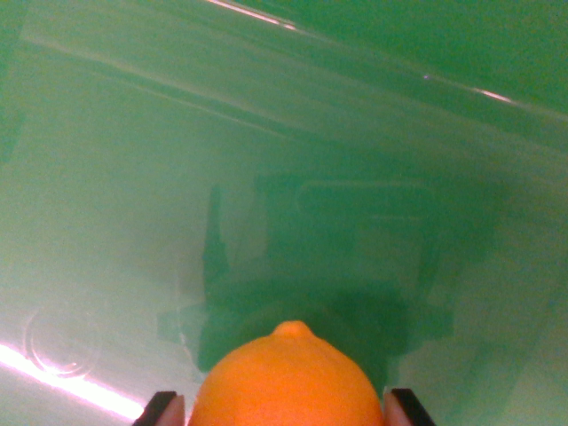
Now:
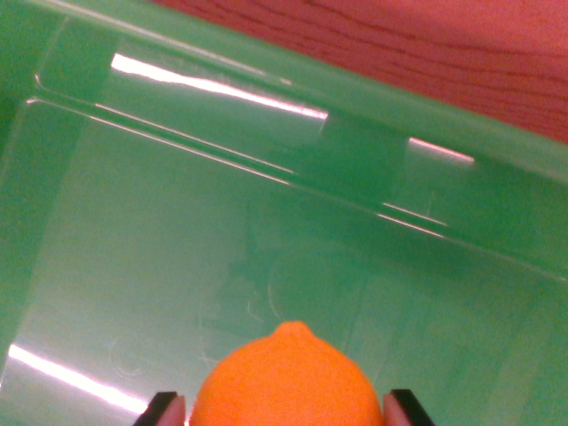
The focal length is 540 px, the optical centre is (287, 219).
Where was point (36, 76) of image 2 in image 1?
out of view
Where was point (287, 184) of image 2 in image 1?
[328, 43]
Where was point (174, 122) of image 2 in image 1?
out of view
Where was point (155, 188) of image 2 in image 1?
[98, 51]
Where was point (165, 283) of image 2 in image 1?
[116, 216]
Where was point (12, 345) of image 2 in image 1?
out of view
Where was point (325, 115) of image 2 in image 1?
out of view
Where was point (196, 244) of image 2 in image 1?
[169, 149]
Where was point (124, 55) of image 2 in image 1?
out of view
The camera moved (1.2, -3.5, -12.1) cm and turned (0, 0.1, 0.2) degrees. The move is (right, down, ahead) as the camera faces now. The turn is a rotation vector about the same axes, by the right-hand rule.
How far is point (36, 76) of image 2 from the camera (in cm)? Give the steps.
In image 1: out of view, so can't triangulate
Depth by eye ≈ 28.7 cm
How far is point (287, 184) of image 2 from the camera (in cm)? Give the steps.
In image 1: (328, 43)
Lens distortion: small
Without the rotation = (328, 43) rotated by (0, -0.1, -0.2) degrees = (326, 43)
Parallax in y = 43 − 184 = -141 px
Pixels from centre = 43 − 219 = -176 px
Depth = (focal length × move down − pixels from centre × move ahead) ÷ parallax = (540 × (-3.5) − (-176) × (-12.1)) ÷ (-141) = (-1890 − 2129.6) ÷ (-141) = -4019.6 ÷ (-141) = 28.5 cm
